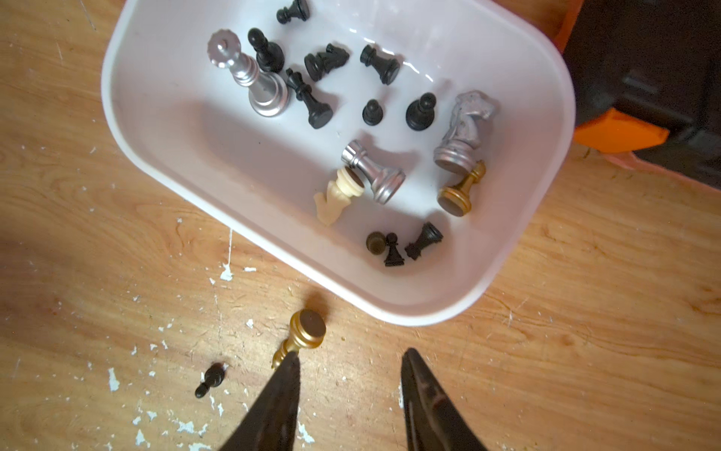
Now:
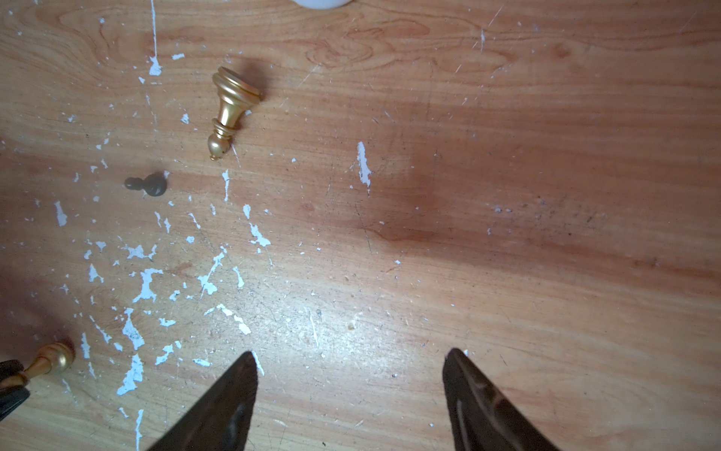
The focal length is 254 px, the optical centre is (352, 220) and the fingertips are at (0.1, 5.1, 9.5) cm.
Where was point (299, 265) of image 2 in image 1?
out of view
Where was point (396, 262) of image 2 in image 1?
out of view
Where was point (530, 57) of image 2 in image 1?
[543, 339]
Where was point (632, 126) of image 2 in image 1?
[609, 406]
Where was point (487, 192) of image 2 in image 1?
[498, 433]
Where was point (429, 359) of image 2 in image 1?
out of view
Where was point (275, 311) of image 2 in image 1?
out of view
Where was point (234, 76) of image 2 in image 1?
[304, 329]
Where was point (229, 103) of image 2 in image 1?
[301, 346]
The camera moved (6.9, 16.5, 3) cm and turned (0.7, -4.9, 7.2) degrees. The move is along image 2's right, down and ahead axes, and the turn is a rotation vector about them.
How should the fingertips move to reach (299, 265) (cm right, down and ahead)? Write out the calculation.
Match in image 1: out of view, so can't triangulate
Estimated depth ~ 18.4 cm
Right of the camera ~ -3.8 cm
Down from the camera ~ 3.1 cm
From the fingertips = (right, down, depth) - fingertips = (-3.8, 3.1, 18.4) - (0.1, 5.1, 9.5) = (-3.9, -2.0, 8.9) cm
Is that point where the fingertips would close? no
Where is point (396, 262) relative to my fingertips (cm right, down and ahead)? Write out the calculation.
Match in image 1: out of view, so can't triangulate
Estimated depth ~ 17.4 cm
Right of the camera ~ 3.0 cm
Down from the camera ~ 2.7 cm
From the fingertips = (right, down, depth) - fingertips = (3.0, 2.7, 17.4) - (0.1, 5.1, 9.5) = (2.9, -2.4, 7.9) cm
Is that point where the fingertips would close? no
